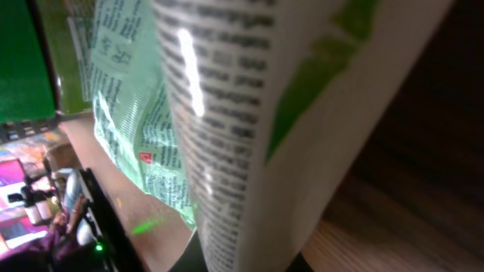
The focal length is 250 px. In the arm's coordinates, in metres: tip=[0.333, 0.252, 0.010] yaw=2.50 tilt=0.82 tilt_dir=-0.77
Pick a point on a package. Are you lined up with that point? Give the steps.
Package: at (286, 69)
Spot straight below the gripper: (274, 203)
Gap right in the image ≈ 0.031 m
Gap up in the image ≈ 0.061 m
Image right, in the arm's axes = (cos(yaw), sin(yaw)) = (cos(2.50), sin(2.50)) = (-0.801, 0.598)
Image up, in the arm's axes = (-sin(yaw), cos(yaw)) = (-0.598, -0.801)
Move = gap right × image right + gap up × image up = 0.031 × (-0.801, 0.598) + 0.061 × (-0.598, -0.801) = (-0.061, -0.030) m
Target = tip + move = (0.333, 0.252) + (-0.061, -0.030) = (0.272, 0.222) m
Length of the move = √((-0.061)² + (-0.030)²) = 0.068 m
Lined up (within 0.02 m)? 0.068 ≥ 0.02, so no
